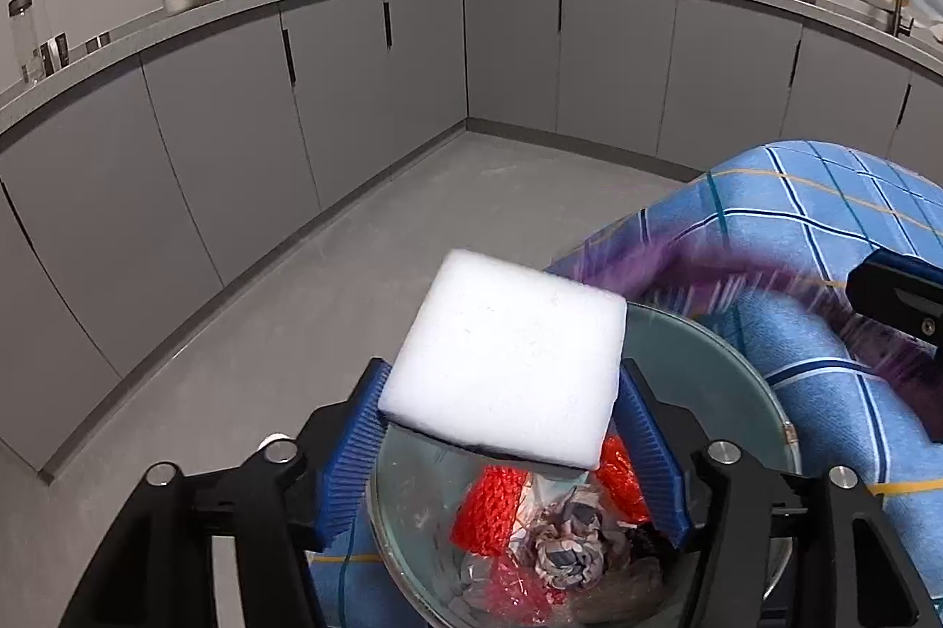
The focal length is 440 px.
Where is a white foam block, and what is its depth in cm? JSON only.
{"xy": [509, 356], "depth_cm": 10.9}
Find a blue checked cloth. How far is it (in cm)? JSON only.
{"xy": [812, 206], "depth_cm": 32.3}
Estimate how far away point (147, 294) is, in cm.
79.4
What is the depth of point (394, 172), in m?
1.58
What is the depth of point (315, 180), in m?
1.22
